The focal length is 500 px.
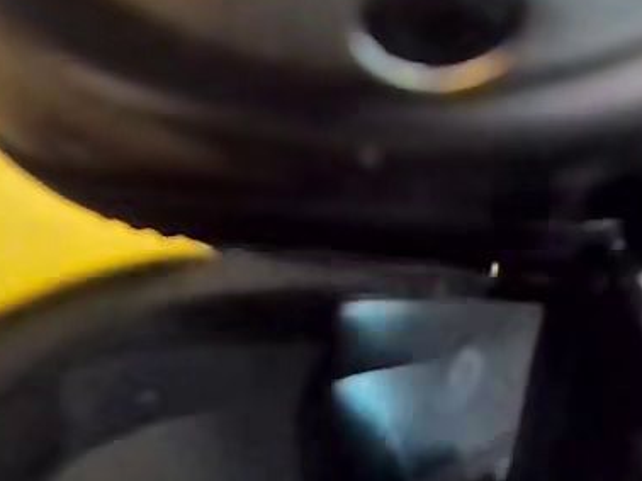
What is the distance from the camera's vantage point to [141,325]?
6.7 cm

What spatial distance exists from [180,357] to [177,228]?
1.7 centimetres

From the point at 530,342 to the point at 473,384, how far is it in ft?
0.041

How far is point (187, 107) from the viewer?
0.052 meters

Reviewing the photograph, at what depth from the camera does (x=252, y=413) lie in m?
0.072

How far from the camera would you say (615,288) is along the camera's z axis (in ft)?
0.151

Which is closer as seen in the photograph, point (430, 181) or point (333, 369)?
point (430, 181)

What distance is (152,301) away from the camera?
2.65 inches

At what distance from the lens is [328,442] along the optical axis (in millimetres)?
77

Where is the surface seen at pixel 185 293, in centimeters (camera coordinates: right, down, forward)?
(-1.7, 0.7, 6.9)

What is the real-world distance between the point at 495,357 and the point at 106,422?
0.193ft

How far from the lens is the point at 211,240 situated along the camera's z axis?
0.070 metres

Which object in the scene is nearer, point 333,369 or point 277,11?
point 277,11

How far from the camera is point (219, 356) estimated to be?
0.235 ft

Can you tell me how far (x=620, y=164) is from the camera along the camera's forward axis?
0.154 feet

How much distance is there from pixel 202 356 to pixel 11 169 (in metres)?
0.034

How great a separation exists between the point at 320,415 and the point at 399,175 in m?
0.043

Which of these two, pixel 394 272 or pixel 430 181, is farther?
pixel 394 272

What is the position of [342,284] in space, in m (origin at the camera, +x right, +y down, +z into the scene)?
(0.003, 0.007, 0.077)

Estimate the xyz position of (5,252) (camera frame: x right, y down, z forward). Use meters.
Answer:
(-0.037, 0.002, 0.069)
